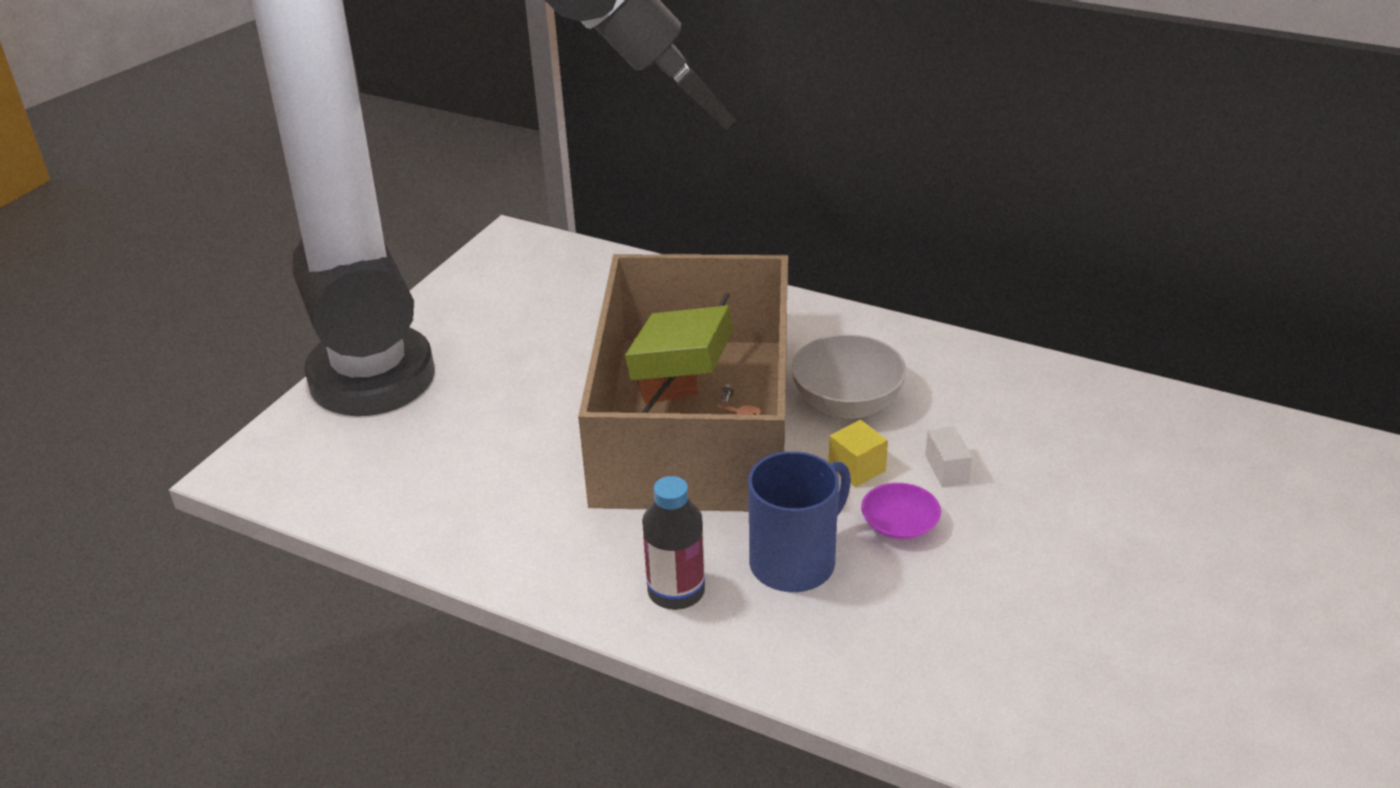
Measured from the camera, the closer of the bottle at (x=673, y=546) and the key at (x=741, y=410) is the bottle.
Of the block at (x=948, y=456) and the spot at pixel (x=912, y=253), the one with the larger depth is the spot at pixel (x=912, y=253).
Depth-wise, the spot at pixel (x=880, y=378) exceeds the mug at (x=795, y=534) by 0.28 metres.
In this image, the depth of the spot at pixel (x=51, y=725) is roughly 2.28 metres.
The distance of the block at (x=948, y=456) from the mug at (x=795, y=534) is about 0.23 metres.
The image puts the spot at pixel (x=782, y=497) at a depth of 1.30 metres.
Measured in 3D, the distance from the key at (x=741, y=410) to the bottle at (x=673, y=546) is 0.31 metres.
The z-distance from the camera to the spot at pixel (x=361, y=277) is 1.41 metres.
